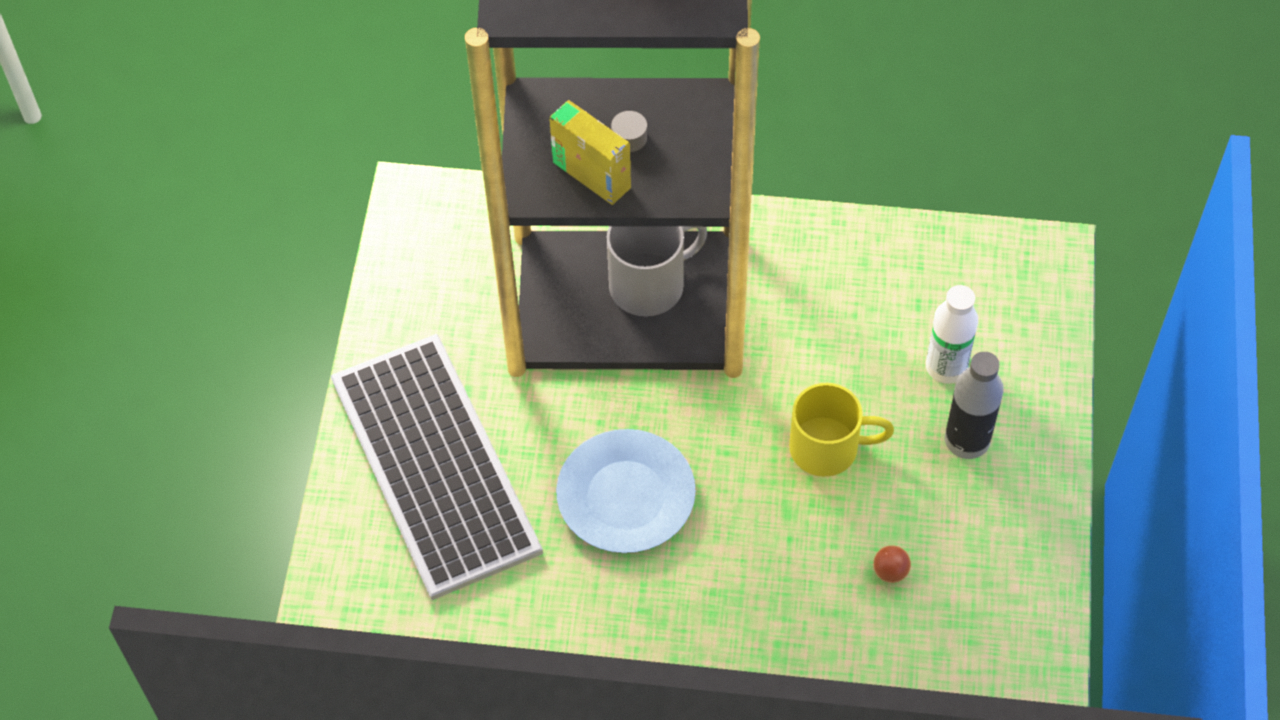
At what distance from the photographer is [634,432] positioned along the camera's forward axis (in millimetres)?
2418

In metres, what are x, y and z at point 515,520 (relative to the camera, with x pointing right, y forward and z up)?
(-0.134, 2.364, -0.173)

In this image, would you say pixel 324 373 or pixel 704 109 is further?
pixel 324 373

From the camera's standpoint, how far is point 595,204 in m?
2.230

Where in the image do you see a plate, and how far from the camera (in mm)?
[625, 490], 2395 mm

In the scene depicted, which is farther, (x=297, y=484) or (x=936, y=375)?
(x=297, y=484)

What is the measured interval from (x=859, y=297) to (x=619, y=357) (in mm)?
290

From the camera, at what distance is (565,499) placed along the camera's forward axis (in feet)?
7.805

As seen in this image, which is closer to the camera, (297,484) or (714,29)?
(714,29)

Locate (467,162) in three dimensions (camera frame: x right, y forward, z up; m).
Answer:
(-0.271, 3.438, 0.310)

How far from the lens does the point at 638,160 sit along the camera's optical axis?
2258 mm

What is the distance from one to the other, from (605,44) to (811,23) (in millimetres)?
1638

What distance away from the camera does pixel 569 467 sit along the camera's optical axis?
239.8 cm

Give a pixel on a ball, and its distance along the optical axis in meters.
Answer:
(892, 564), 2.308 meters

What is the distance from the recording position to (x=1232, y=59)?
3.522m

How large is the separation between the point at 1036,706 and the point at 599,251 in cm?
97.5

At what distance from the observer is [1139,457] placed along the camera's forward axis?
9.326 feet

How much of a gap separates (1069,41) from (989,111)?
0.199m

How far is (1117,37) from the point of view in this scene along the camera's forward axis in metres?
3.549
